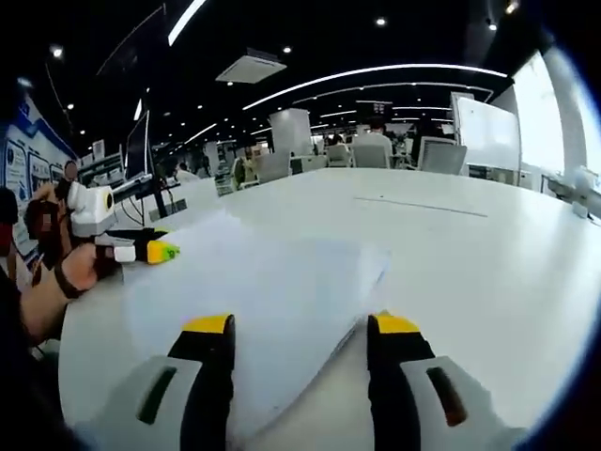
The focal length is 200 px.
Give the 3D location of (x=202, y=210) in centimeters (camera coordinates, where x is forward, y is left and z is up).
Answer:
(49.5, 27.1, 4.6)

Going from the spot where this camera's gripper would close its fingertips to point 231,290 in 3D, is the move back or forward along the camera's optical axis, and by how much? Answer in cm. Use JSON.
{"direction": "forward", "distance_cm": 3.9}

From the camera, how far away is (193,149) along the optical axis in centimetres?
463.6

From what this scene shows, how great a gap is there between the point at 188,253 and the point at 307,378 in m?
0.243

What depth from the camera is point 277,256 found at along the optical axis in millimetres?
221

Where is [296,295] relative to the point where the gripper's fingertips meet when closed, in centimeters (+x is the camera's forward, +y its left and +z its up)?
(2.6, 1.5, 0.0)

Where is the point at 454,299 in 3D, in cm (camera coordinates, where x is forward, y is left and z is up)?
(11.9, -12.6, -5.9)

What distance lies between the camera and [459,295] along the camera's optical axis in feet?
0.394

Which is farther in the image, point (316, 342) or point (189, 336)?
point (316, 342)

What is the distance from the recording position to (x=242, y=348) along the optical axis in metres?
0.106

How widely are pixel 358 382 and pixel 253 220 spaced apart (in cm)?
32.0

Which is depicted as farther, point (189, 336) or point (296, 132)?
point (296, 132)

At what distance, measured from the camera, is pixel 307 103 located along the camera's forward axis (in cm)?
515.4

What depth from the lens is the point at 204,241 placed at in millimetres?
291

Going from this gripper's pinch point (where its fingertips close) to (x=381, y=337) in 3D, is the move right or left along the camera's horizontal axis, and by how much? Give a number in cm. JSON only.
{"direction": "right", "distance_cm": 2.6}

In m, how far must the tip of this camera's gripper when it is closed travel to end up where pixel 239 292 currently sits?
0.075

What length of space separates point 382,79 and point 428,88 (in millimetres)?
1458

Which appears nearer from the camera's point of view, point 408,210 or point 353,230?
point 353,230

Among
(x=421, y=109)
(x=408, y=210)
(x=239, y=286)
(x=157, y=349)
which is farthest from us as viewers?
(x=421, y=109)

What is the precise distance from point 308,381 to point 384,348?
0.154 feet

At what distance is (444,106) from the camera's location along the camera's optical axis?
393.6 cm

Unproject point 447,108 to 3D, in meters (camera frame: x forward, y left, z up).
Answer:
(3.875, -4.415, 3.592)

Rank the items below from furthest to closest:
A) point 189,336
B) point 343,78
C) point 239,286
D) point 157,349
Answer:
point 343,78 → point 239,286 → point 157,349 → point 189,336

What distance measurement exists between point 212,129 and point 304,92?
9.109 ft

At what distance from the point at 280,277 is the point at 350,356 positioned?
4.01 inches

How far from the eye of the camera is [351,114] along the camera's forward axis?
200.95 inches

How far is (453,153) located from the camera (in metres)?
0.779
